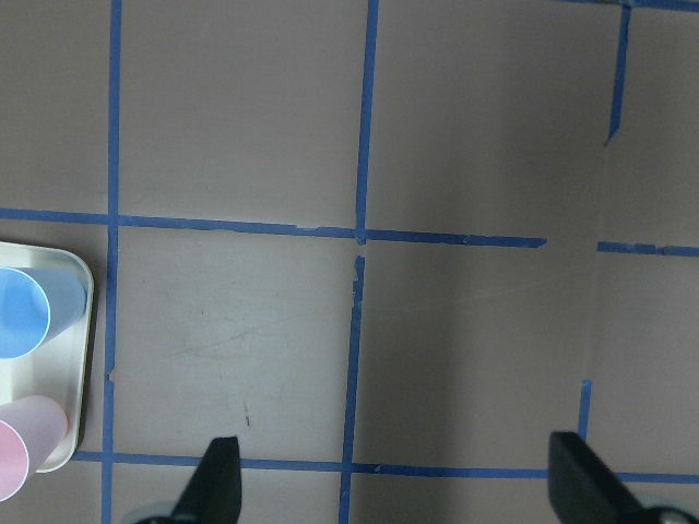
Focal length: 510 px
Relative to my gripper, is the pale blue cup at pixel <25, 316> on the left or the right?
left
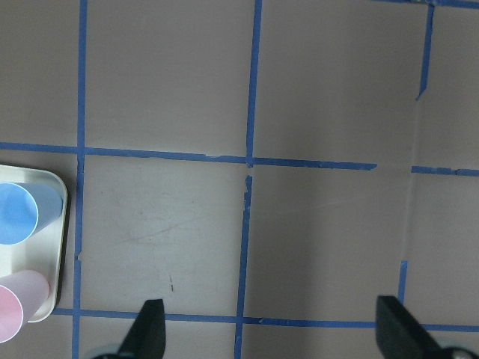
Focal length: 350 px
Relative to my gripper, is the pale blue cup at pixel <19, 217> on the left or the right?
left
